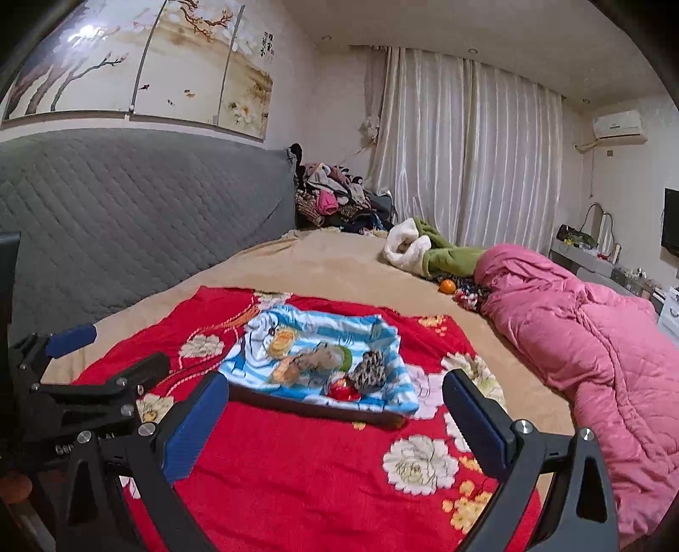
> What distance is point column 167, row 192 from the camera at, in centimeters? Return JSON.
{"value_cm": 75}
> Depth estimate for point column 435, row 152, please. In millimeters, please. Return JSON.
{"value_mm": 2223}
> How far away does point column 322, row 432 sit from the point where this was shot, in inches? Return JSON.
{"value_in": 14}
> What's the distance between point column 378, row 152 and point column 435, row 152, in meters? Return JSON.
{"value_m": 0.60}
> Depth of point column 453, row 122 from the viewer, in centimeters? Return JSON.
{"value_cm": 205}
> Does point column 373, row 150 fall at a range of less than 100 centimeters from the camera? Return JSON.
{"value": false}
